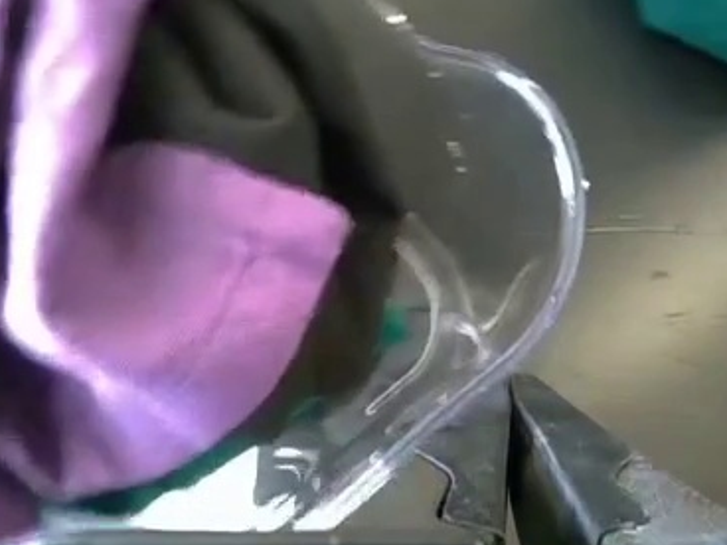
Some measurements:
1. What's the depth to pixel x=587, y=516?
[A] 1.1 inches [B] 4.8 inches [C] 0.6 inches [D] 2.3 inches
[D]
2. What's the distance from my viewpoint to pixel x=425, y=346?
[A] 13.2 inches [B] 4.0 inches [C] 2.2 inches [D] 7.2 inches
[D]
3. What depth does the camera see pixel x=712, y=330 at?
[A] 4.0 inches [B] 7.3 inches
[B]
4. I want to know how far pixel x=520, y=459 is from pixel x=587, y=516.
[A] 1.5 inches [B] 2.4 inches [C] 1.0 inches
[C]
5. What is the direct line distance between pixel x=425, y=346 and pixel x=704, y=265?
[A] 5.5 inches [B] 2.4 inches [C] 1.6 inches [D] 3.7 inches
[D]
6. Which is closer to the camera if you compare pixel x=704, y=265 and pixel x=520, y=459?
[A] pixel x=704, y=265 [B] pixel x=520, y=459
[B]
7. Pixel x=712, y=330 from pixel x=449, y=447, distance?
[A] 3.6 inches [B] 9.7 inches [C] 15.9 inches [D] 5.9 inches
[D]
